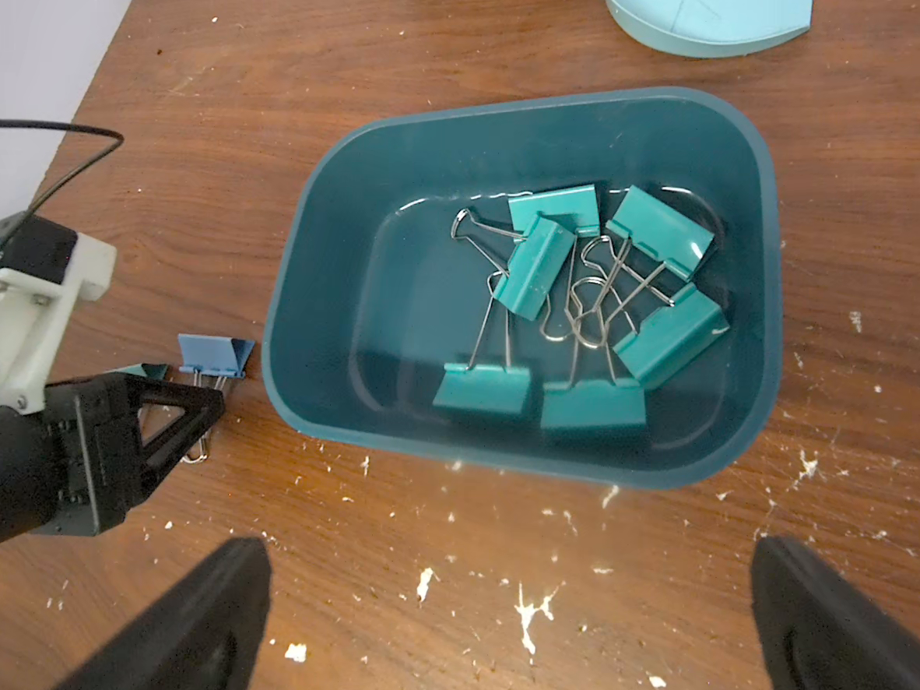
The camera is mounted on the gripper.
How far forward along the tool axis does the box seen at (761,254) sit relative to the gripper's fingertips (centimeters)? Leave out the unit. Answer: 13.3
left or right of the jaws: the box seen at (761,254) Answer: right
